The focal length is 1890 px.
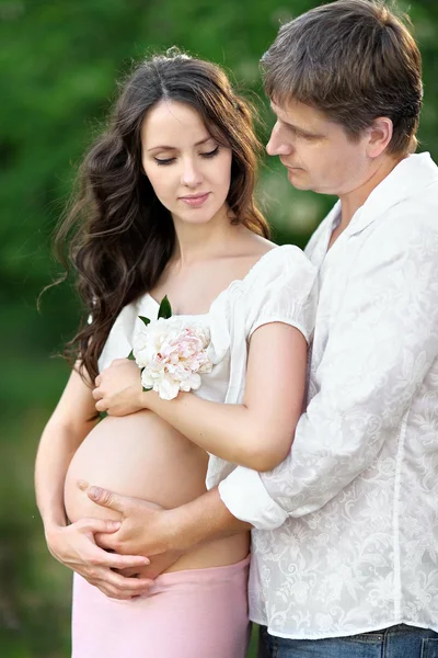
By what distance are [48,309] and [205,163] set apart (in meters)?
13.6

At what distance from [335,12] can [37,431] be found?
11569mm

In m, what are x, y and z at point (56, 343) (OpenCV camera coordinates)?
(-1.62, 0.15, 18.80)

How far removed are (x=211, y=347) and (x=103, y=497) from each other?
470mm

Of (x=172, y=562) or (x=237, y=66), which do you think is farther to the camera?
(x=237, y=66)

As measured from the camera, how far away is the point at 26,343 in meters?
19.1

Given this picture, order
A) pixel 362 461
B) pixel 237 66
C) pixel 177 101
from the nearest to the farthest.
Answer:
pixel 362 461 < pixel 177 101 < pixel 237 66

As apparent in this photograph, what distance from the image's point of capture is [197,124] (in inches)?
191

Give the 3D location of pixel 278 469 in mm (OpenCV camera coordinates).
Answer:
(131, 310, 4160)

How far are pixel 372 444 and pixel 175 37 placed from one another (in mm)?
9531

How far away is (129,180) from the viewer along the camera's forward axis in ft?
17.3

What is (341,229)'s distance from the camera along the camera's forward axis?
4738 millimetres

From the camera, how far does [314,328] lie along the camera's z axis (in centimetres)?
435

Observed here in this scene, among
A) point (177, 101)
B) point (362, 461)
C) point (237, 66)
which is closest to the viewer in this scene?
point (362, 461)

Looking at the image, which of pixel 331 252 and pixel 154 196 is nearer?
pixel 331 252

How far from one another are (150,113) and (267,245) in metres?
0.49

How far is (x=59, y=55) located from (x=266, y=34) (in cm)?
262

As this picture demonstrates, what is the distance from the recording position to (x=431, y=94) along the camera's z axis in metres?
12.7

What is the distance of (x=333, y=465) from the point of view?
4.00m

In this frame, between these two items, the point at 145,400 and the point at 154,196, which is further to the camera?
the point at 154,196

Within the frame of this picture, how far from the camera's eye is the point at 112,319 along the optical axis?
17.7 feet

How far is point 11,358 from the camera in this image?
1918cm

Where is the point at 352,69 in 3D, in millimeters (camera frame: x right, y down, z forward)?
(290, -565, 4124)
